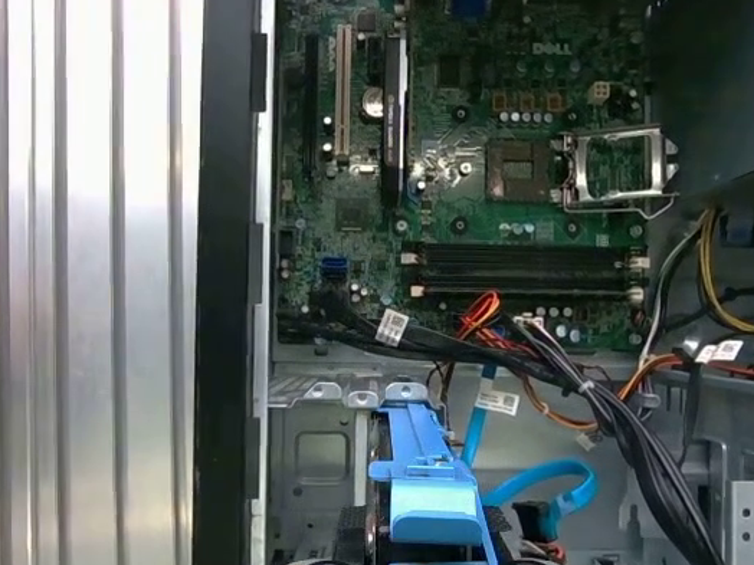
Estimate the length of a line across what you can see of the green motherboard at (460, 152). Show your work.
Physical span ≈ 20.8 cm
Edges: (458, 315), (462, 9)
Apparent span = sqrt((462 - 458)^2 + (315 - 9)^2) = 306 px
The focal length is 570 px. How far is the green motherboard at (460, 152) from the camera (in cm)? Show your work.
Distance = focal length * physical span / apparent span = 570 * 20.8 / 306 = 38.7 cm
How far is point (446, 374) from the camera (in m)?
0.330
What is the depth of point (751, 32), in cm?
29.1
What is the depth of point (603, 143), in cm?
38.3
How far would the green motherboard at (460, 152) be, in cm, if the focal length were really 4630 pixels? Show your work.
Distance = focal length * physical span / apparent span = 4630 * 20.8 / 306 = 314.7 cm
